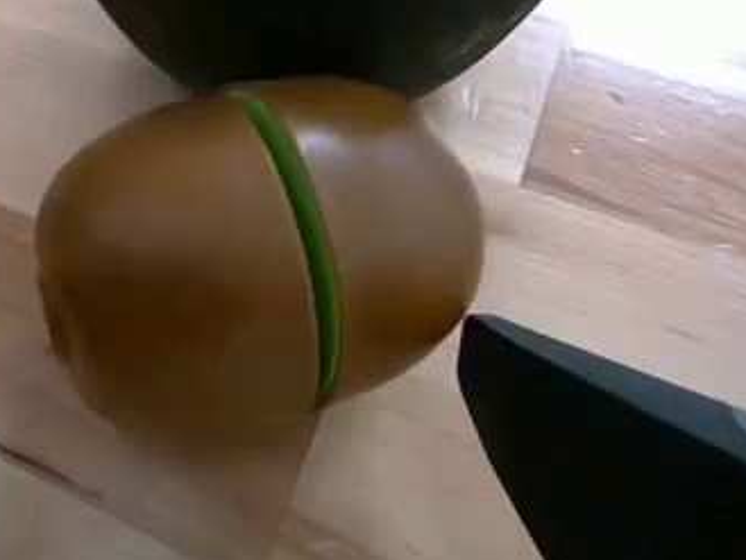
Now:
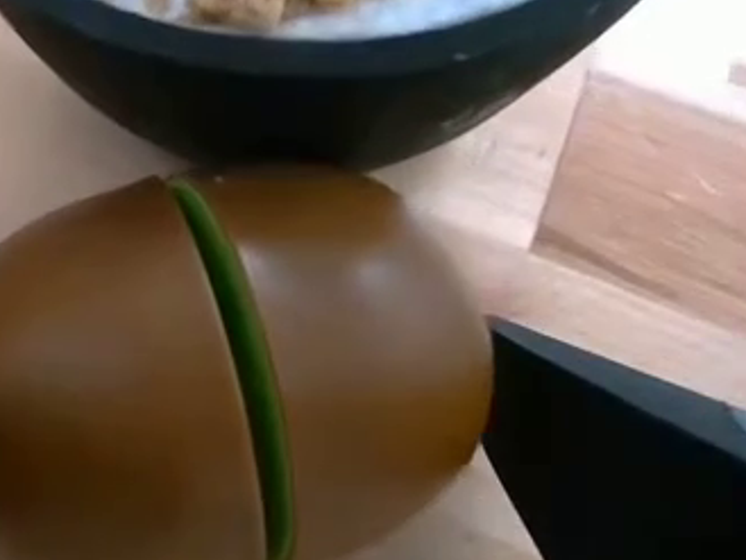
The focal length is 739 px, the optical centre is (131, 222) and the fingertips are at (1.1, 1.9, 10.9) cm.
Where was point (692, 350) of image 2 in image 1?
[660, 259]
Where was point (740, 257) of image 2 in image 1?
[695, 185]
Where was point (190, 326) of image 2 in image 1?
[258, 191]
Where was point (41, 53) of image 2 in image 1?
[115, 9]
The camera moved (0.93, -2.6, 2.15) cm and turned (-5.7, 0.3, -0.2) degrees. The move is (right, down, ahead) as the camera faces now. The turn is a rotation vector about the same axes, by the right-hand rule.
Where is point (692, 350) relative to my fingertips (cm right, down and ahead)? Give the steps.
Match in image 1: (660, 259)
Lens distortion: small
Corrected for the turn = (660, 259) rotated by (5.7, -0.3, 0.2) degrees = (654, 187)
Parallax in y = 187 - 350 = -163 px
Pixels from centre = 187 - 222 = -35 px
Depth = (focal length * move down - pixels from centre * move ahead) / parallax = (739 * (-2.6) - (-35) * 2.15) / (-163) = (-1921.4 - (-75.25)) / (-163) = -1846.15 / (-163) = 11.3 cm
Right of the camera = (x - centre x) * depth / focal length = (692 - 131) * 11.3 / 739 = 8.6 cm
Down from the camera = (y - centre y) * depth / focal length = (350 - 222) * 11.3 / 739 = 2.0 cm
Offset = (right, down, depth) - fingertips = (8.6, 2.0, 11.3) - (1.1, 1.9, 10.9) = (7.5, 0.1, 0.4) cm
Between the fingers? no
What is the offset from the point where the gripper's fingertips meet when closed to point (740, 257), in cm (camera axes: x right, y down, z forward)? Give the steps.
Match in image 1: (695, 185)
Lens distortion: small
Corrected for the turn = (695, 185) rotated by (5.7, -0.3, 0.2) degrees = (695, 113)
Parallax in y = 113 - 257 = -144 px
Pixels from centre = 113 - 222 = -109 px
Depth = (focal length * move down - pixels from centre * move ahead) / parallax = (739 * (-2.6) - (-109) * 2.15) / (-144) = (-1921.4 - (-234.35)) / (-144) = -1687.05 / (-144) = 11.7 cm
Right of the camera ~ 9.8 cm
Down from the camera ~ 0.6 cm
Offset = (right, down, depth) - fingertips = (9.8, 0.6, 11.7) - (1.1, 1.9, 10.9) = (8.7, -1.3, 0.8) cm
Between the fingers? no
